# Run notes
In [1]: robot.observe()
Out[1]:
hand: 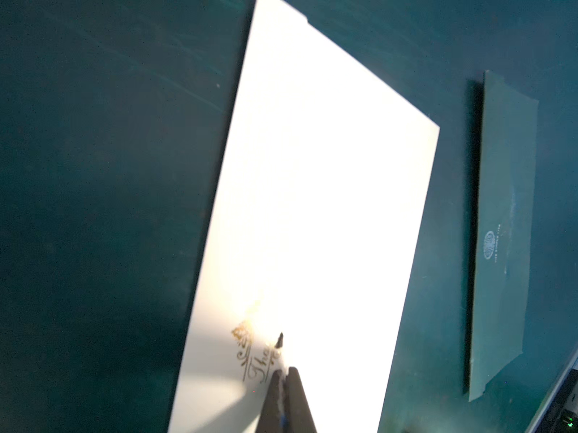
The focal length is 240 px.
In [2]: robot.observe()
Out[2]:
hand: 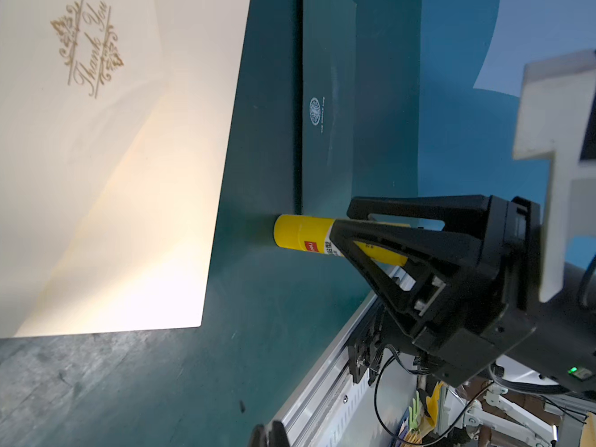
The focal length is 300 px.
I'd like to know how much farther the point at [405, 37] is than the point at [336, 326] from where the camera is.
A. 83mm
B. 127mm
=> B
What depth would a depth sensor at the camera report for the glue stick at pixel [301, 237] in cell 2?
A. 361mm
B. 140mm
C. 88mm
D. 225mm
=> D
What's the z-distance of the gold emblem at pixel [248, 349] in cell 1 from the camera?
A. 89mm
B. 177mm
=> A
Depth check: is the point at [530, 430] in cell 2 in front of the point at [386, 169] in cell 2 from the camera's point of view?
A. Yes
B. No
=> B
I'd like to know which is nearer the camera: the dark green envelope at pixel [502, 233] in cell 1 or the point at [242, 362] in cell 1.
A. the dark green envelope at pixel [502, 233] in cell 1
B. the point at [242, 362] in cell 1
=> B
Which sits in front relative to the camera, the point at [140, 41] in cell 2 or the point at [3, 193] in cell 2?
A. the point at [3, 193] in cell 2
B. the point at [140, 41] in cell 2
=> A
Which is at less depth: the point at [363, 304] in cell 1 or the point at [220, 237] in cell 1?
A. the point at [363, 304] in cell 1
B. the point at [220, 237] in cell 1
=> B
